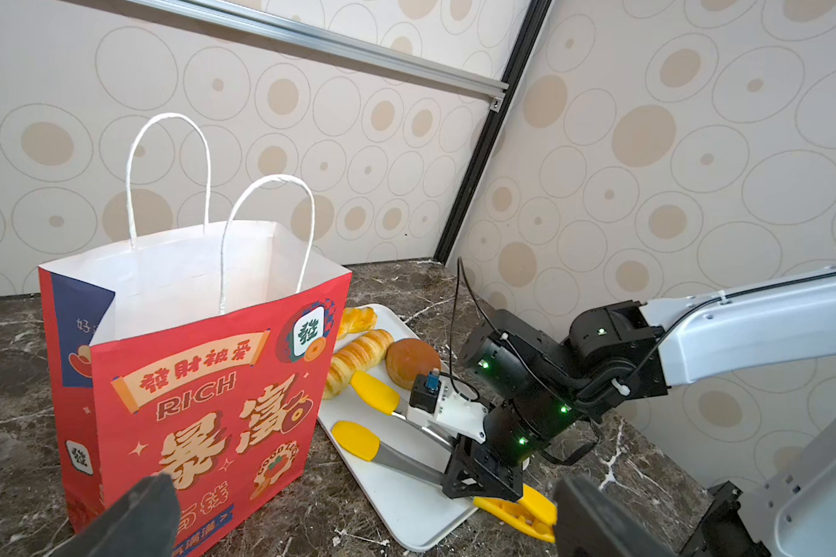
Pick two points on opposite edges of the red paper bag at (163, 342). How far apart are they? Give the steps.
Actual size ~ 28.3 cm
Edge pixels: (39, 273), (313, 425)
Apparent size = sqrt((313 - 39)**2 + (425 - 273)**2) = 313 px
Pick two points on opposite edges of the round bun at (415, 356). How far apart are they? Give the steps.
Actual size ~ 8.6 cm
Edge pixels: (389, 375), (431, 346)
Apparent size = sqrt((431 - 389)**2 + (375 - 346)**2) = 51 px
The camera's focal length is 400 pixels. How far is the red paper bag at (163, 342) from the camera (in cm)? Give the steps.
Distance from the camera = focal length * actual size / apparent size = 400 * 28.3 / 313 = 36.2 cm
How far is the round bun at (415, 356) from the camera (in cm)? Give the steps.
Distance from the camera = focal length * actual size / apparent size = 400 * 8.6 / 51 = 67.5 cm
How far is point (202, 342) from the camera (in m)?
0.267
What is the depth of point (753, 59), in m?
0.617
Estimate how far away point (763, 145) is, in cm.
61.6
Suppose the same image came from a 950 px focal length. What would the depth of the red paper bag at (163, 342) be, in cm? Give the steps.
Distance from the camera = focal length * actual size / apparent size = 950 * 28.3 / 313 = 85.9 cm
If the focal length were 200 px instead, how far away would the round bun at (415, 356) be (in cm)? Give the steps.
Distance from the camera = focal length * actual size / apparent size = 200 * 8.6 / 51 = 33.7 cm
